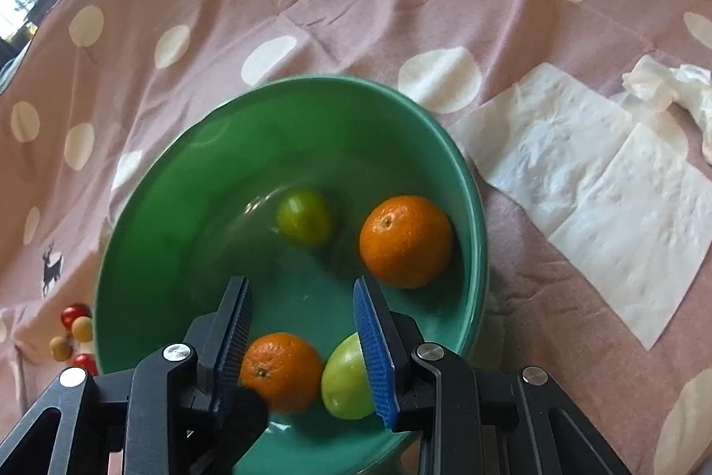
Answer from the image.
Q1. Where would you grab the green bowl at pixel [116, 277], its right or left side, to pull it out toward the nearest side edge of the image?
A1. left

Q2. In a Cartesian frame with y pointing up over the image, would subtracting the y of the dark green apple from the y of the pale green fruit at pixel [345, 381] give a positive or negative number?
A2. negative

